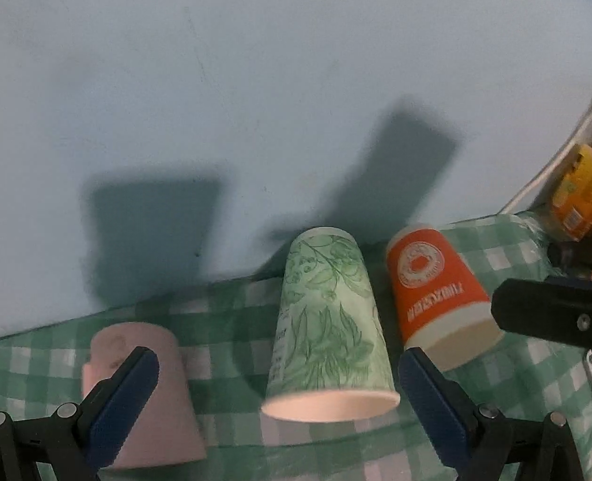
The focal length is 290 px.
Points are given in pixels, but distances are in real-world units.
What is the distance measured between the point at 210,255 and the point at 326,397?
0.140m

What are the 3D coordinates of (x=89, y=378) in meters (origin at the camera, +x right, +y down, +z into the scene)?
(-0.128, 0.084, 0.131)

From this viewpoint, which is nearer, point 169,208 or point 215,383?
point 169,208

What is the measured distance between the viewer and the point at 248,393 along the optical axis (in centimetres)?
19.6

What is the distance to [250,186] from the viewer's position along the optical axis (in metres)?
0.180

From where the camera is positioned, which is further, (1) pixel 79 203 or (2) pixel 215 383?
(2) pixel 215 383

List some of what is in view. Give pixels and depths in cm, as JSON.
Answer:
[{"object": "green cup", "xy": [329, 324], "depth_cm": 15.7}, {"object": "pink cup", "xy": [168, 410], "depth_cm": 14.2}, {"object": "checked cloth", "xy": [326, 479], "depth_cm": 15.6}]

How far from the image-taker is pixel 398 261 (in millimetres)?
219

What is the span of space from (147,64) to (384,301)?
24.7cm

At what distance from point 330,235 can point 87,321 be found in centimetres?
23.9

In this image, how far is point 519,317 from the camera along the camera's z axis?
0.071 meters

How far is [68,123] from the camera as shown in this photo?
0.334 feet

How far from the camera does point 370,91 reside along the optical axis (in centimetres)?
15.0

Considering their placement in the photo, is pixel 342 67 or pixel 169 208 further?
pixel 169 208

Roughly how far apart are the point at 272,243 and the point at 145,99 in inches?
5.83

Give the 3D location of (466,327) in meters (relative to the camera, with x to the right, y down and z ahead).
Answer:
(0.106, 0.051, 0.151)

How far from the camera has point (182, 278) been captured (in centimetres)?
23.0

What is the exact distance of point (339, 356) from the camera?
0.463 feet
